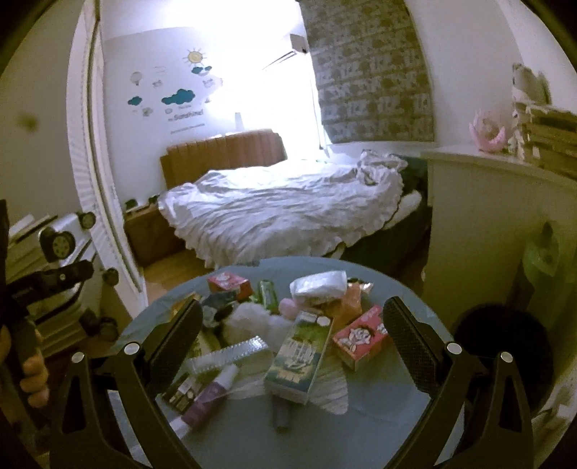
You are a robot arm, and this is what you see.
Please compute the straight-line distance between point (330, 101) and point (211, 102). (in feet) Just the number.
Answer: 4.7
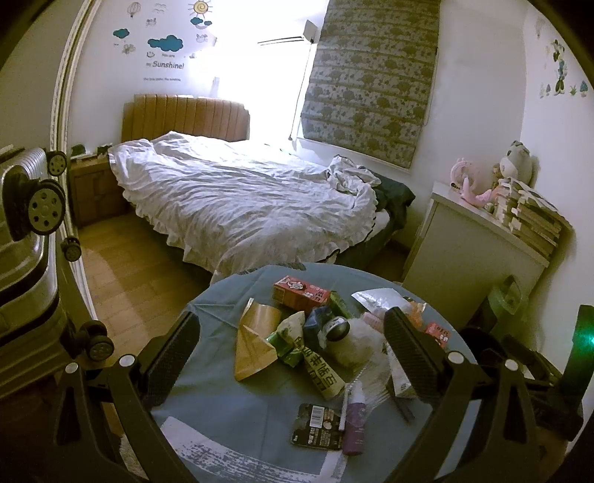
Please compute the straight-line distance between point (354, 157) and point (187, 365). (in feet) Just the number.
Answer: 7.1
